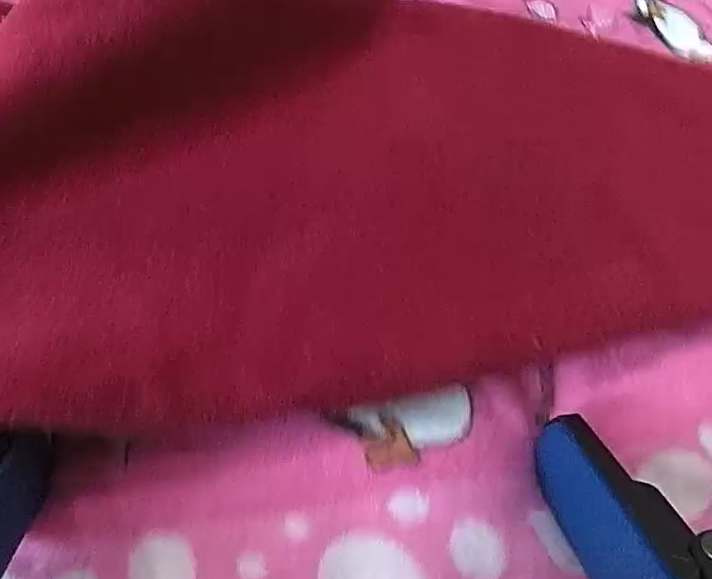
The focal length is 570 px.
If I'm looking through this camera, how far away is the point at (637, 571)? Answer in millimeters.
72 millimeters

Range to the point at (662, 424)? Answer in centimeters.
10.7 centimeters

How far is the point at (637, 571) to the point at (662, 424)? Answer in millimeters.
44 millimeters

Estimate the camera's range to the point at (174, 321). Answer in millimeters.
109 millimeters

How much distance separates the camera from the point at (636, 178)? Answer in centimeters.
14.5 centimeters

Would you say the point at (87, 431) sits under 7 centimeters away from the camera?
nope

